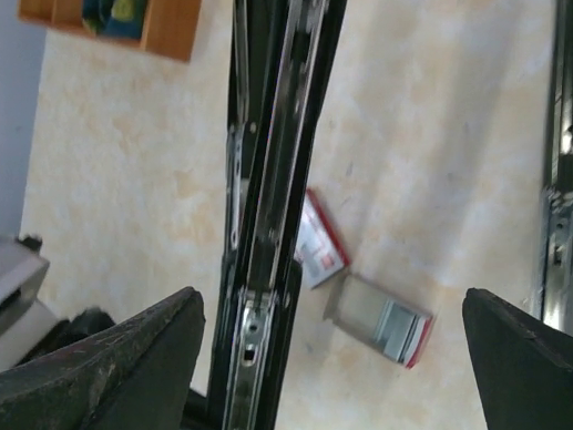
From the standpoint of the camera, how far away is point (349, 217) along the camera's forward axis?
1.161 ft

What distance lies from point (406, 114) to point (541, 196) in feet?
0.348

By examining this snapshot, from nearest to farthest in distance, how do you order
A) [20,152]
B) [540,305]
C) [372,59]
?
[540,305]
[372,59]
[20,152]

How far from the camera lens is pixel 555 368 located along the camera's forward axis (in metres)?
0.079

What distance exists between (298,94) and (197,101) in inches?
11.82

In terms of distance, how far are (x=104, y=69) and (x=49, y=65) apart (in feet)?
0.428

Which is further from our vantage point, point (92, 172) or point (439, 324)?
point (92, 172)

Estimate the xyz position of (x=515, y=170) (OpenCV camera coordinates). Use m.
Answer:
(0.138, -0.027, 0.274)

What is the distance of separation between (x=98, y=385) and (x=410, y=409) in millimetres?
283

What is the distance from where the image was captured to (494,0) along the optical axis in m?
0.282

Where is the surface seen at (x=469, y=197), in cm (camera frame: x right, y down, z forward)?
(11.7, -1.1, 29.4)

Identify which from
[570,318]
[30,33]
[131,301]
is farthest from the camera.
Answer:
[30,33]

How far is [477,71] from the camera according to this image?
290 mm

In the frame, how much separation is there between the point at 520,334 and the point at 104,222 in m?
0.540

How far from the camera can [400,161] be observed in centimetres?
32.6

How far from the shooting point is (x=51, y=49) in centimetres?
64.9

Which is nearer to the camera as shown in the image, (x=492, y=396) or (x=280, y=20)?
(x=492, y=396)

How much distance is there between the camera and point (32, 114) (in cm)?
72.0

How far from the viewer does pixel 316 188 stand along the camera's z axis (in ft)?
1.228

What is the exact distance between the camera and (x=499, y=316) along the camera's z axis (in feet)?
0.362

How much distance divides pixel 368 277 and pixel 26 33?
0.583 metres

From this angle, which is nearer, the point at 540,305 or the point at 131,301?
the point at 540,305

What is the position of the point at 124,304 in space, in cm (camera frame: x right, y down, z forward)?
(-17.6, 9.9, 55.1)
